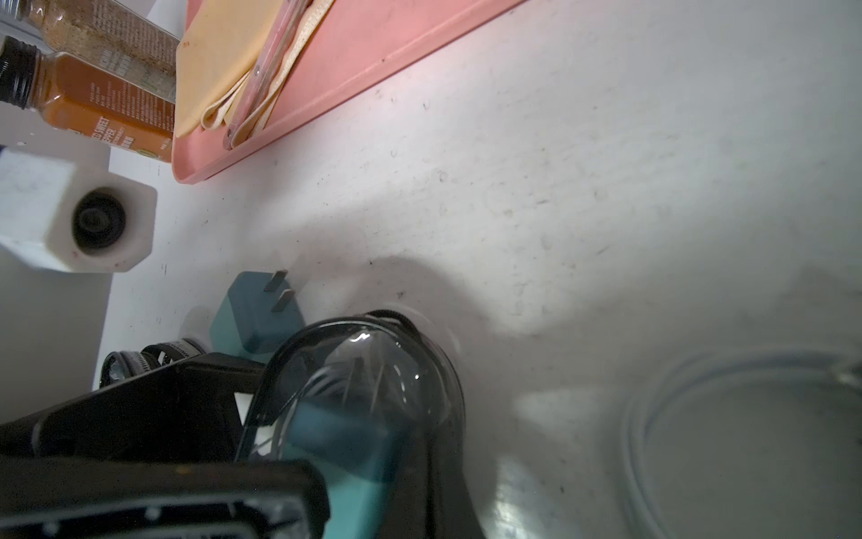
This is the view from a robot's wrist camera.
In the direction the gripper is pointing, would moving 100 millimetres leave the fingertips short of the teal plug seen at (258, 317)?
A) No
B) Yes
A)
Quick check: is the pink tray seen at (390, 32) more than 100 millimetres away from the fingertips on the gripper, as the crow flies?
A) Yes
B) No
A)
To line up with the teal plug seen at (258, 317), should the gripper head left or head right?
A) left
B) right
A)
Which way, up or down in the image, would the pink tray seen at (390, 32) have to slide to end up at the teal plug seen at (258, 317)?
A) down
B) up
A)
